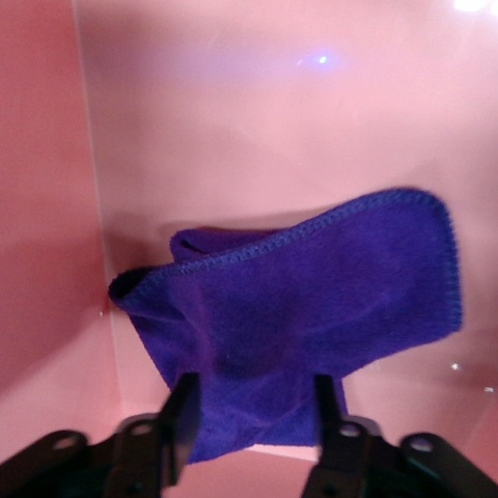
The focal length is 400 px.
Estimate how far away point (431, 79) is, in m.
0.147
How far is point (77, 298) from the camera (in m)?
0.181
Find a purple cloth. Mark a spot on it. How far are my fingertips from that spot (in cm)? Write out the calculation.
Where the fingertips would meet: pixel (259, 396), depth ≈ 16.4 cm
Purple cloth: pixel (258, 311), depth ≈ 17.3 cm
Ahead = object depth - fingertip depth = 17.3 - 16.4 = 0.9 cm
Right of the fingertips ≈ -0.1 cm
Down from the fingertips ≈ -3.3 cm
Distance = √(ahead² + right² + down²) = √(0.9² + (-0.1)² + (-3.3)²) = 3.4 cm
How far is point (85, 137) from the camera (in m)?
0.168
